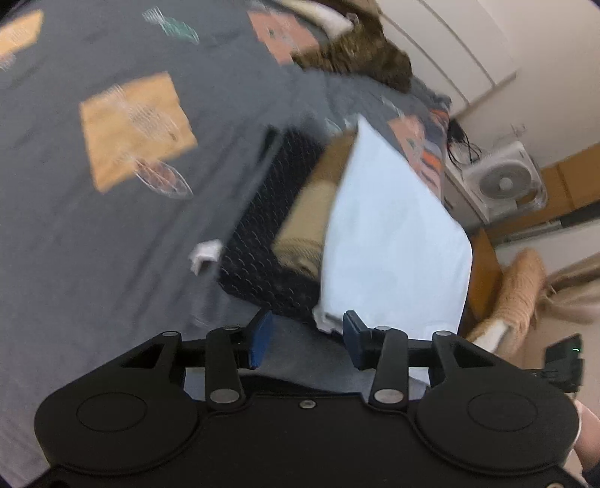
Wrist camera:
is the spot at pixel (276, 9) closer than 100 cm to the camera Yes.
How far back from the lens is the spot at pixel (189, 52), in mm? 436 mm.
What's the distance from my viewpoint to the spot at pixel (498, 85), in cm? 83.1 cm.
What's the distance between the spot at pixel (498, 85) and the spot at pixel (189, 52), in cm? 115.1 cm.
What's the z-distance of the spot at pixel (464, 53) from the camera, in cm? 76.8 cm.
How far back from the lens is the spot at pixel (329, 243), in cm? 22.8 cm.
